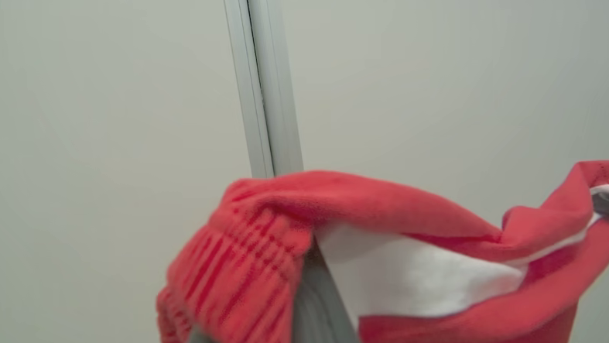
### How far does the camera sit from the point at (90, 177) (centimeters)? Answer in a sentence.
From the viewpoint of this photo, the point at (90, 177) is 37.6cm away.

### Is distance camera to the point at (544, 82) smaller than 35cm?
No.

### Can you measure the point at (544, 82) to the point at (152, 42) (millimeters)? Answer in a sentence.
The Euclidean distance from the point at (544, 82) to the point at (152, 42) measures 641mm.

